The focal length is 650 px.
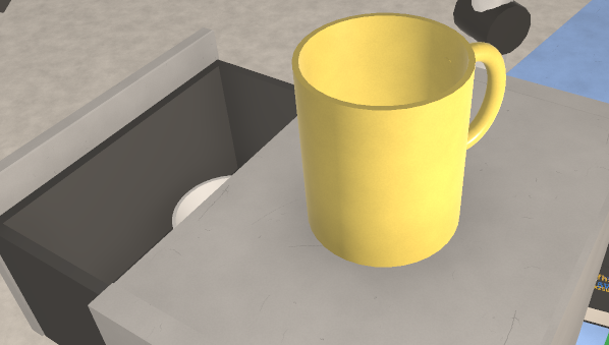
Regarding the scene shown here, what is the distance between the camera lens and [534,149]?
38.5 centimetres

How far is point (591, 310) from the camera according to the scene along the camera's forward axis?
27.03 inches

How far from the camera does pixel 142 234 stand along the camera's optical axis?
0.562 meters

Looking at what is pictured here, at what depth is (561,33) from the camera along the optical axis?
1146 millimetres

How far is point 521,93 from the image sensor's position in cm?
42.8

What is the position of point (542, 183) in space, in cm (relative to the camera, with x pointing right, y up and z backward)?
(13.4, -0.6, -36.3)

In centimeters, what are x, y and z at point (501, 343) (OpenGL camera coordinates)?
(8.8, -7.6, -29.0)

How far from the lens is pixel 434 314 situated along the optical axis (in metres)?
0.304

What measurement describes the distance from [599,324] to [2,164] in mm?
598

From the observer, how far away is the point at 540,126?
1.315 ft

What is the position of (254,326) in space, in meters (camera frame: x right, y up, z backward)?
(-0.023, -0.071, -0.308)

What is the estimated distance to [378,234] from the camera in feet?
1.025

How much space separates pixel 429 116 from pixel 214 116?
13.64 inches

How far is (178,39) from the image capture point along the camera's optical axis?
2.614 metres
